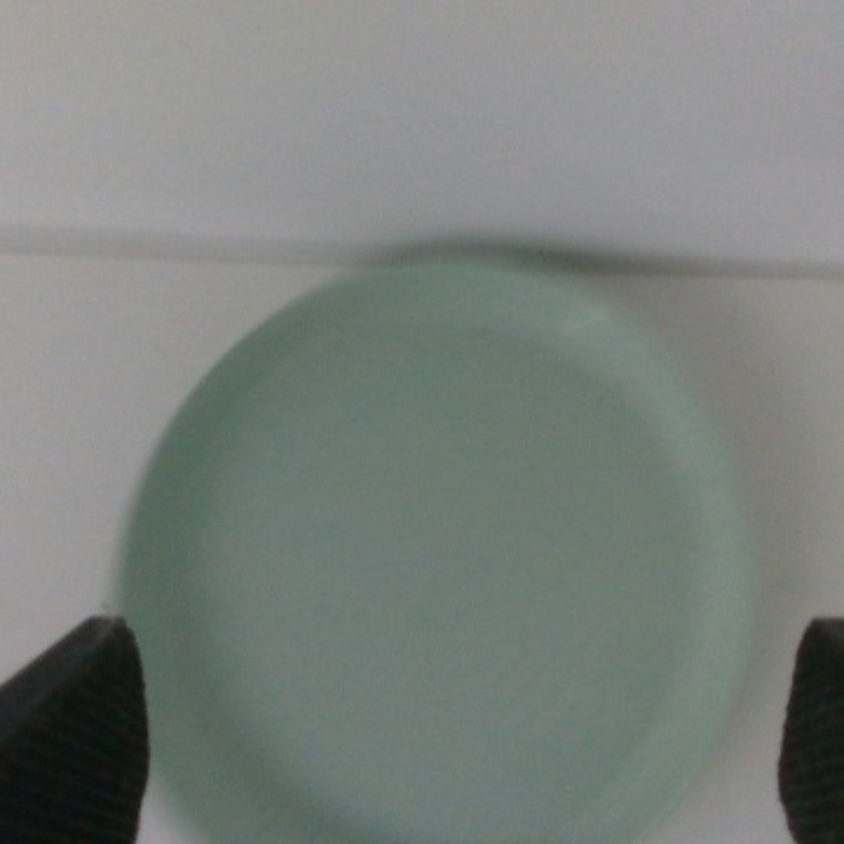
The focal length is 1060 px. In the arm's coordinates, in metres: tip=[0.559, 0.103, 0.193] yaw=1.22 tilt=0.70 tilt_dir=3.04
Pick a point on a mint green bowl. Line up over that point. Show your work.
Mint green bowl: at (441, 552)
Spot straight below the gripper: (566, 754)
Offset right in the image: about -0.032 m
Offset up in the image: about 0.056 m
Image right, in the arm's axes = (cos(yaw), sin(yaw)) = (cos(1.22), sin(1.22)) = (0.344, 0.939)
Image up, in the arm's axes = (-sin(yaw), cos(yaw)) = (-0.939, 0.344)
Move = offset right * image right + offset up * image up = -0.032 * (0.344, 0.939) + 0.056 * (-0.939, 0.344) = (-0.064, -0.011) m
New position = tip + move = (0.559, 0.103) + (-0.064, -0.011) = (0.495, 0.092) m
Distance to move = sqrt((-0.064)^2 + (-0.011)^2) = 0.065 m
Already lined up (within 0.02 m)? 0.065 >= 0.02, so no
